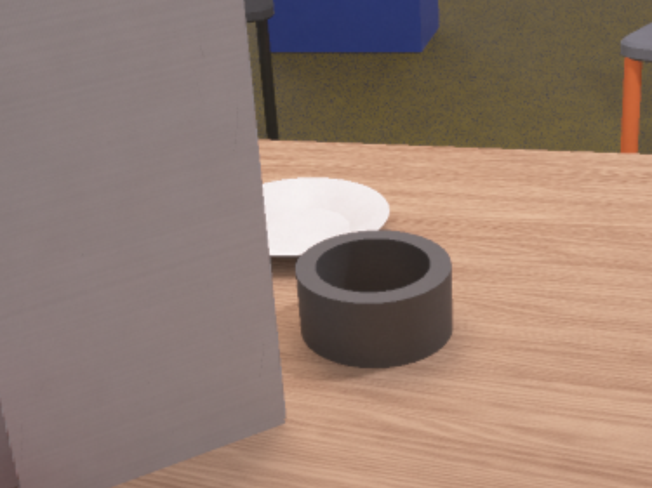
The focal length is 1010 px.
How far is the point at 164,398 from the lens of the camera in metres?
0.565

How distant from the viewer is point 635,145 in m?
1.837

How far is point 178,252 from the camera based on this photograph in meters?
0.535

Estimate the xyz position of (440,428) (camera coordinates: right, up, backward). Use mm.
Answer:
(65, -106, -605)

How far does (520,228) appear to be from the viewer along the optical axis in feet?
2.711

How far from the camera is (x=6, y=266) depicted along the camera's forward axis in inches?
19.23

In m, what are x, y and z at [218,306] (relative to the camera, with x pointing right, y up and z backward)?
(-0.060, -0.035, -0.560)

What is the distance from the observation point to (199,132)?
51.5 cm

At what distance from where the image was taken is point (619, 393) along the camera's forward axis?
0.627 metres

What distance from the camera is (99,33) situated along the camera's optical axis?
0.469 m

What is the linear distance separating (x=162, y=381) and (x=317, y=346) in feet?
0.472

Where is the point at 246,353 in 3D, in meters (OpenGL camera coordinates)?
(-0.046, -0.062, -0.581)

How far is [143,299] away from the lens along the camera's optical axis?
0.535m
